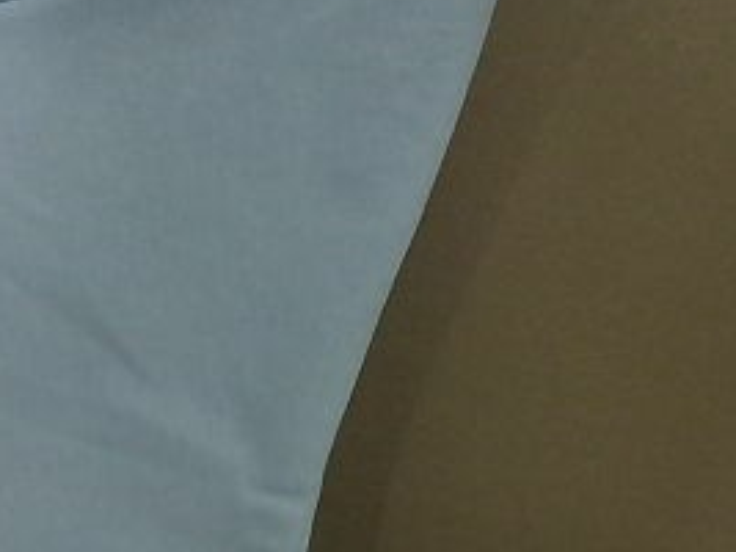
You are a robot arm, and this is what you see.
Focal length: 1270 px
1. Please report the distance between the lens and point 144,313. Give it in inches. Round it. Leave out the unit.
13
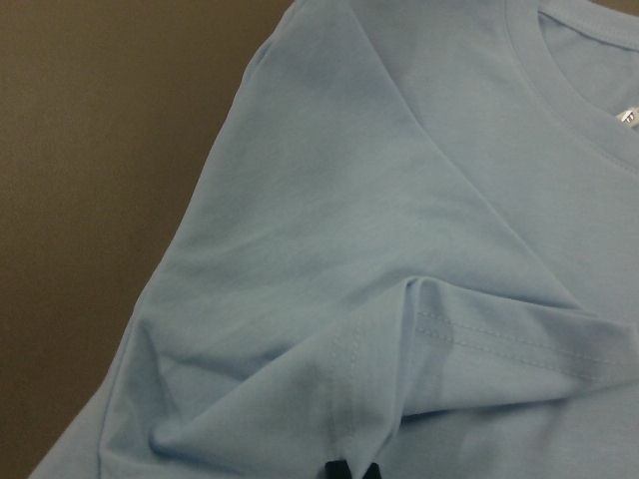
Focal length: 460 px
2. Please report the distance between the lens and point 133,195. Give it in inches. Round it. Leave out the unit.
8
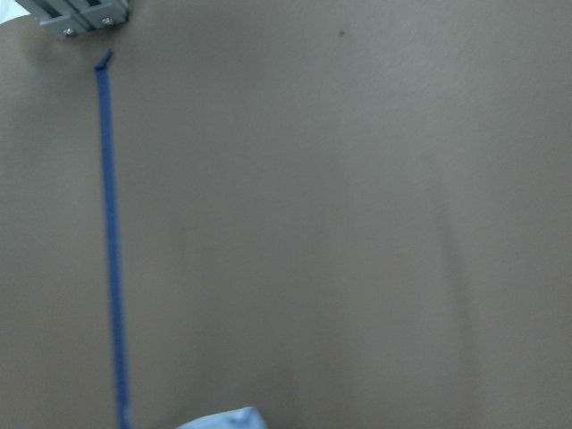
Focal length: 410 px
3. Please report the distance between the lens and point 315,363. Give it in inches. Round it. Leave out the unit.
10
